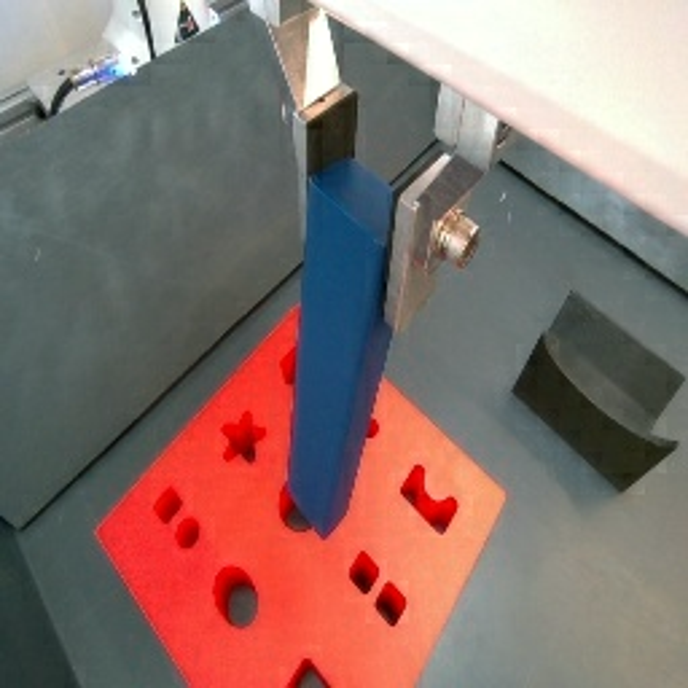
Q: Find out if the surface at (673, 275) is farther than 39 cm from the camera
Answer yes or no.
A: yes
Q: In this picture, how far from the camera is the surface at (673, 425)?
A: about 41.9 cm
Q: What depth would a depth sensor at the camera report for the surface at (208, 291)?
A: about 43.4 cm
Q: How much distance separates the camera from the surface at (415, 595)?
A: about 30.0 cm
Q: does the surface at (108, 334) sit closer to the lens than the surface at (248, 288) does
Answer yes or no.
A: yes
